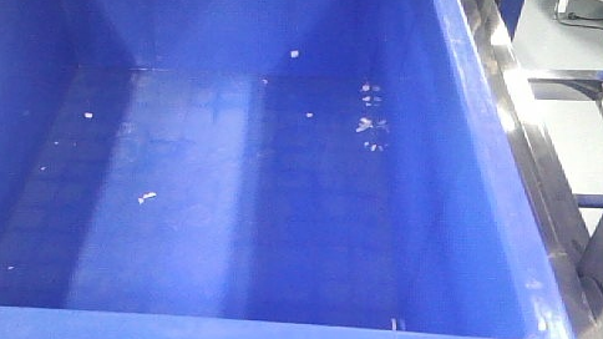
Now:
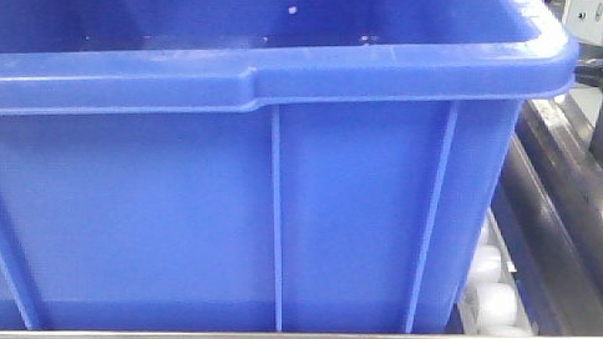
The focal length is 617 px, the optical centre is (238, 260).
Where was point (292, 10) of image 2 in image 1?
[293, 54]
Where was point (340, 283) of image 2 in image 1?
out of view
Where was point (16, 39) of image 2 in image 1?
[10, 102]
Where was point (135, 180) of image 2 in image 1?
out of view
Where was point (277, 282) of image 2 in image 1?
out of view
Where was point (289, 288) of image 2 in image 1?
out of view
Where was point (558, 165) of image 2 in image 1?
hidden
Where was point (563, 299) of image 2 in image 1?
out of view
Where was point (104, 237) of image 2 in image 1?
out of view
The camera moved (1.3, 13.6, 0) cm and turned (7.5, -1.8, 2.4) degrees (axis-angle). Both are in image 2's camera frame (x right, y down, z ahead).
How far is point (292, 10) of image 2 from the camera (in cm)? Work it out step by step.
Match in image 1: (293, 54)
Lens distortion: small
Corrected for the turn = (293, 54) rotated by (-7.5, 1.8, -2.4) degrees = (304, 138)
Disparity in y = 138 − 10 = 128 px
Pixels from centre = 138 − 260 = -122 px
Depth = (focal length × move down − pixels from centre × move ahead) ÷ disparity = (617 × 13.6 − (-122) × 0) ÷ 128 = (8391.2 − 0) ÷ 128 = 8391.2 ÷ 128 = 65.6 cm
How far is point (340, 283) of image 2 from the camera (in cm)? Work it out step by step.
Match in image 1: out of view, so can't triangulate
Depth by eye ≈ 31.6 cm
